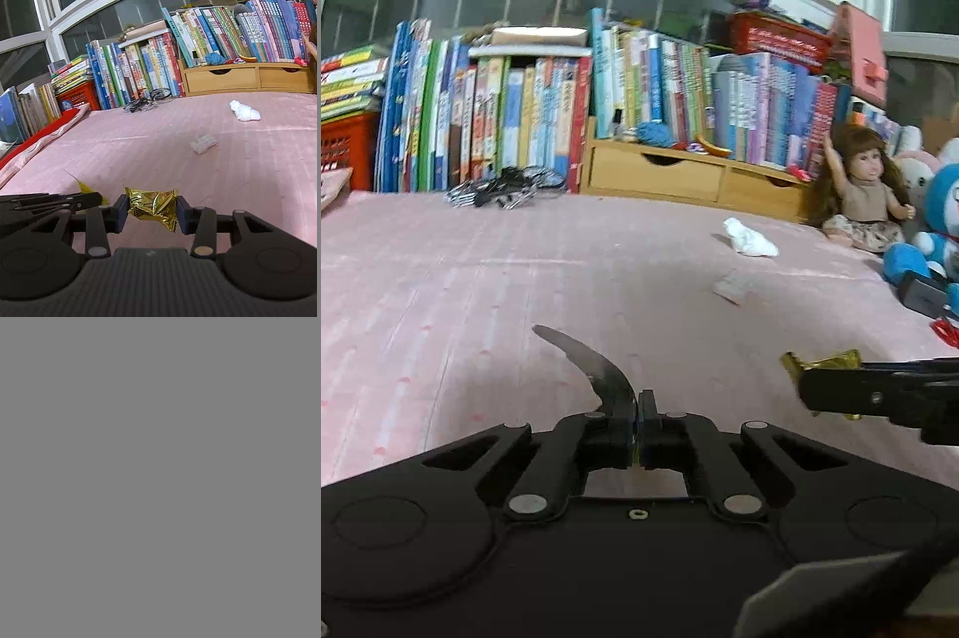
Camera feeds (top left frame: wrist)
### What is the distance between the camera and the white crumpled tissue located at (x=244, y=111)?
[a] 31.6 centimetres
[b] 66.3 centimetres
[a] 31.6 centimetres

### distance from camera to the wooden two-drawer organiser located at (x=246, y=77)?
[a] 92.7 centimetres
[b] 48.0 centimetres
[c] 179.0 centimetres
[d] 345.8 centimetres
[b] 48.0 centimetres

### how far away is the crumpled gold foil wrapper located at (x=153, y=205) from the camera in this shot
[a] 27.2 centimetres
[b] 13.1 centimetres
[b] 13.1 centimetres

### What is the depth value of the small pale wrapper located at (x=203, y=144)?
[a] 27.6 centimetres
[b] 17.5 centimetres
[a] 27.6 centimetres

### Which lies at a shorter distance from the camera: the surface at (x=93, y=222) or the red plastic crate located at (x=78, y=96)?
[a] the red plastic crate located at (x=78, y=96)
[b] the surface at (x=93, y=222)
[b] the surface at (x=93, y=222)

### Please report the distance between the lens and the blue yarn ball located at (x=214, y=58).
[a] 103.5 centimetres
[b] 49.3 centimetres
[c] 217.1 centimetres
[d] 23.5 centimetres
[b] 49.3 centimetres

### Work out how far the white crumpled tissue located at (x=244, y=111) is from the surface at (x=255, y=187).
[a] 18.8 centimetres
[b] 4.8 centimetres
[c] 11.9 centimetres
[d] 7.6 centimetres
[a] 18.8 centimetres

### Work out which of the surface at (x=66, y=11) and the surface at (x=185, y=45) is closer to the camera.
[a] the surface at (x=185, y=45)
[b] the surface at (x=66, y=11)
[a] the surface at (x=185, y=45)

